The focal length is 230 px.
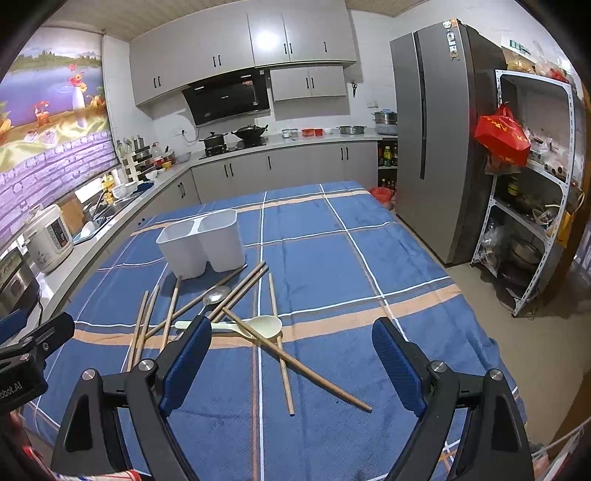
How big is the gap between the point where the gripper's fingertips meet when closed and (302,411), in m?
0.146

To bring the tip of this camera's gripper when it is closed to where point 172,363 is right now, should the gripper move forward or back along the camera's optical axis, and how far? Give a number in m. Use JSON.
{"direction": "back", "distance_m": 0.057}

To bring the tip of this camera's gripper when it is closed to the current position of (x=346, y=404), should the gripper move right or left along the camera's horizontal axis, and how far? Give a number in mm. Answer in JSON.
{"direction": "right", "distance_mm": 57}

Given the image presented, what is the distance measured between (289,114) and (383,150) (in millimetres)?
1163

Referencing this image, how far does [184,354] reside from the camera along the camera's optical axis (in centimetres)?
8.0

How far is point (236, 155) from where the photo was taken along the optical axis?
2055mm

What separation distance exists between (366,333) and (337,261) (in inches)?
6.26

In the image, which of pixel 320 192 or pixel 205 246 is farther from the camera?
pixel 320 192

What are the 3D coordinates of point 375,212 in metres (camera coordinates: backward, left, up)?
(-0.534, -0.210, 0.109)

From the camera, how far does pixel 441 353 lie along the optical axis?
21.8cm

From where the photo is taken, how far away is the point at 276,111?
2285 mm

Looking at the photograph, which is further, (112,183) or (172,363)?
(112,183)

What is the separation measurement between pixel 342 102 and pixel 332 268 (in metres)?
2.713

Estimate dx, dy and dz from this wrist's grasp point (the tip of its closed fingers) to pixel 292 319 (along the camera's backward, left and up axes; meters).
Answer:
(-0.178, 0.000, -0.052)

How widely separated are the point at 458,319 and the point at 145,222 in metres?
0.938

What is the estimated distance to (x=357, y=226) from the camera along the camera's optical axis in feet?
1.610

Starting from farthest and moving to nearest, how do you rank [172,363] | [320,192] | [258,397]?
[320,192] > [258,397] > [172,363]

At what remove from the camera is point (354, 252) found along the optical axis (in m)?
0.414

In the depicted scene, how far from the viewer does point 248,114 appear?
227.5 cm

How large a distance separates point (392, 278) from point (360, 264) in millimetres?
64

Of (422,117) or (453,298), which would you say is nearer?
(453,298)

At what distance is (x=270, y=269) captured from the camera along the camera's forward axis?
40.6cm

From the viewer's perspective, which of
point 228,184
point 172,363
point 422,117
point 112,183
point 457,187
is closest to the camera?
point 172,363

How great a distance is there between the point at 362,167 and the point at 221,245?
2254mm

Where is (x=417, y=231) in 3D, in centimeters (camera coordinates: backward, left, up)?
(-174.9, -109.7, 21.0)

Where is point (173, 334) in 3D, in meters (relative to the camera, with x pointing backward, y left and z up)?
(-0.301, 0.182, -0.121)

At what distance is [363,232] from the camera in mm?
468
